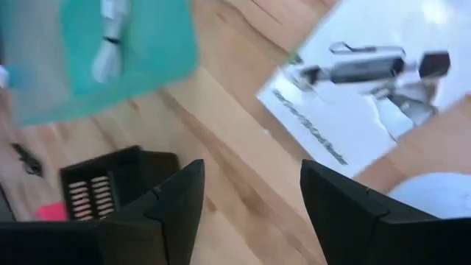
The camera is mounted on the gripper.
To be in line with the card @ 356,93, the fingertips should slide 62 millimetres right.
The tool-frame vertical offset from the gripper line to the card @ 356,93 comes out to 28 millimetres up.
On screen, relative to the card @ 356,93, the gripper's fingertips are lower.
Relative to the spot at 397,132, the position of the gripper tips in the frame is lower.
